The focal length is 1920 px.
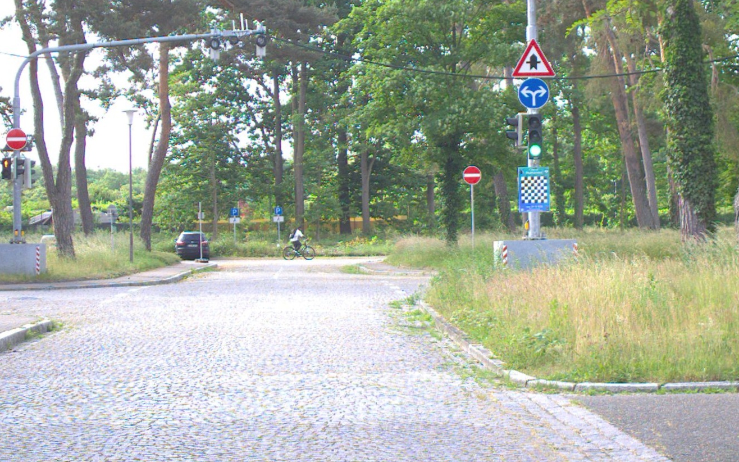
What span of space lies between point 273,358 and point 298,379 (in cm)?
312

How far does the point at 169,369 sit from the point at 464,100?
4609 centimetres

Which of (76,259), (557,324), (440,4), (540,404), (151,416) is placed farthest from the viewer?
(440,4)

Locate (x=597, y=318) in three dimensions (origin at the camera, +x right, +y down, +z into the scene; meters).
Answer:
(2.38, 0.91, 20.12)

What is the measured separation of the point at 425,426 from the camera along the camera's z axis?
14.2 metres

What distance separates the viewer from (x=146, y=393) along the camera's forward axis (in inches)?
675

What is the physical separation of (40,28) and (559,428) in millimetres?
41789

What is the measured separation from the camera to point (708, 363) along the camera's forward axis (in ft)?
58.6

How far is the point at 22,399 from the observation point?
55.5 ft

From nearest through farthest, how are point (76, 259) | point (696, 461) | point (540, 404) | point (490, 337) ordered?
point (696, 461) → point (540, 404) → point (490, 337) → point (76, 259)

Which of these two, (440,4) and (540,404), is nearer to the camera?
(540,404)

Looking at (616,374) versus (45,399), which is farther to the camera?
(616,374)

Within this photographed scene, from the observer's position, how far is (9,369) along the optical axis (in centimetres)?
2129

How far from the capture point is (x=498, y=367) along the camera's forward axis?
849 inches

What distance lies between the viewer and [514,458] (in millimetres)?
12479

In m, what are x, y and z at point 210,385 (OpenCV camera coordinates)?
(-1.46, 1.41, 17.66)

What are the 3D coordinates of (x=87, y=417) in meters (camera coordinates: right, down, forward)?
(-2.20, 1.44, 14.99)

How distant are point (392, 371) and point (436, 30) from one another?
1832 inches

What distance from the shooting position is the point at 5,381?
764 inches

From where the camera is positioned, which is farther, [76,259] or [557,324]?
[76,259]

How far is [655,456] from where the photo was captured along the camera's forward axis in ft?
42.5

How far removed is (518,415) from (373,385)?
269 cm

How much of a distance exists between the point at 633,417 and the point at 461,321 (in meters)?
13.9
